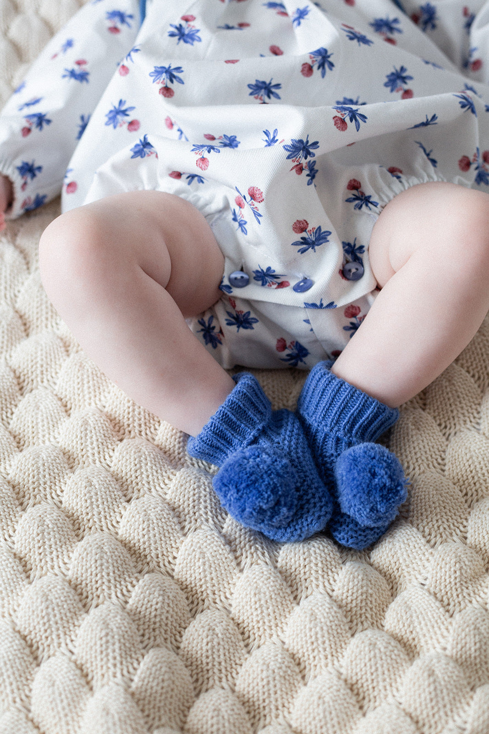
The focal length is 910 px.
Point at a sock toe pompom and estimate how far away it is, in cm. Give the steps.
Pixel: (370, 484)
Endpoints: (360, 443), (380, 526)
Size in the image = sqrt((380 - 360)^2 + (526 - 443)^2) = 85 px
Real size: about 4.3 cm
Depth = focal length * real size / size in the image = 910 * 4.3 / 85 = 46.0 cm
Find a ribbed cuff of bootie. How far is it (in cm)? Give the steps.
Pixel: (342, 407)
Endpoints: (302, 388), (387, 429)
Size in the image = sqrt((387 - 302)^2 + (429 - 388)^2) = 94 px
Real size: about 5.1 cm
Depth = focal length * real size / size in the image = 910 * 5.1 / 94 = 49.4 cm
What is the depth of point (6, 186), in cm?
63.2
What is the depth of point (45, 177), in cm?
64.3
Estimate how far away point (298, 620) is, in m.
0.44
